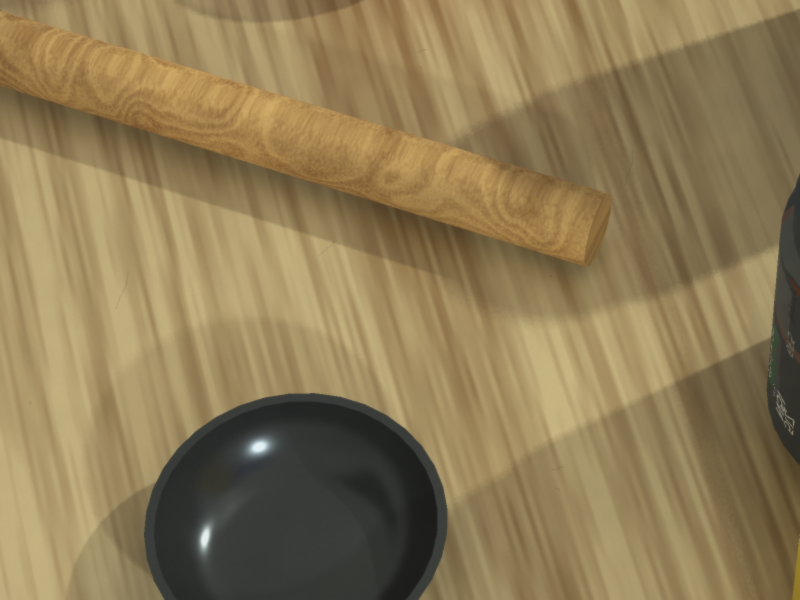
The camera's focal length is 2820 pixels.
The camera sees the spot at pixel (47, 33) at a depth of ninety-six centimetres.
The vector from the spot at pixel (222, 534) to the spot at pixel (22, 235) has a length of fourteen centimetres.
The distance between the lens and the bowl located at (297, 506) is eighty-seven centimetres.
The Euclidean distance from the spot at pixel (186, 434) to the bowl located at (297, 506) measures five centimetres.
